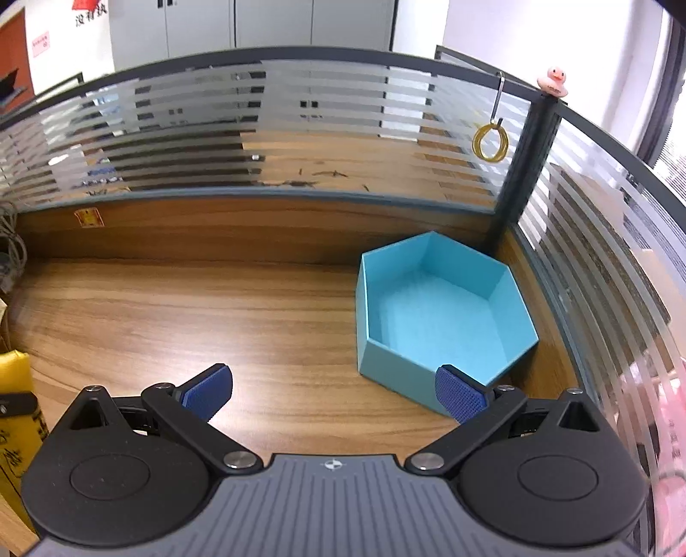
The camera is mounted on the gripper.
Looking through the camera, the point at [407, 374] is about 14.2 in away.
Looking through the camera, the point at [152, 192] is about 18.0 in away.
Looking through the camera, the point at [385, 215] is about 19.8 in away.
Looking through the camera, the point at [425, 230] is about 20.5 in away.
